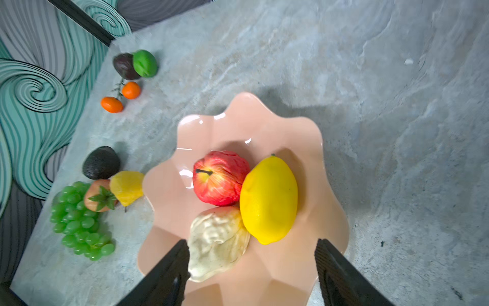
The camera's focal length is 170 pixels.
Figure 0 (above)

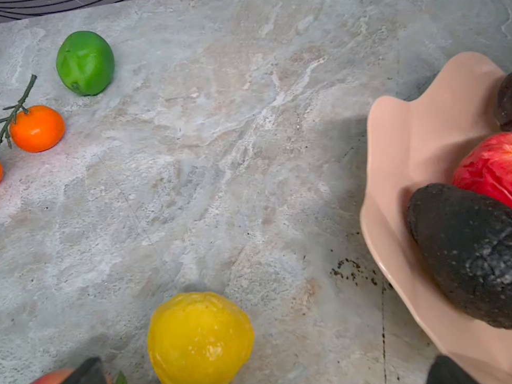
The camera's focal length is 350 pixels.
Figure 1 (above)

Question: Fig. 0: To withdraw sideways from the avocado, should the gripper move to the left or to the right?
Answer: Right.

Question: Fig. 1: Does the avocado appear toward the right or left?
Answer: Right.

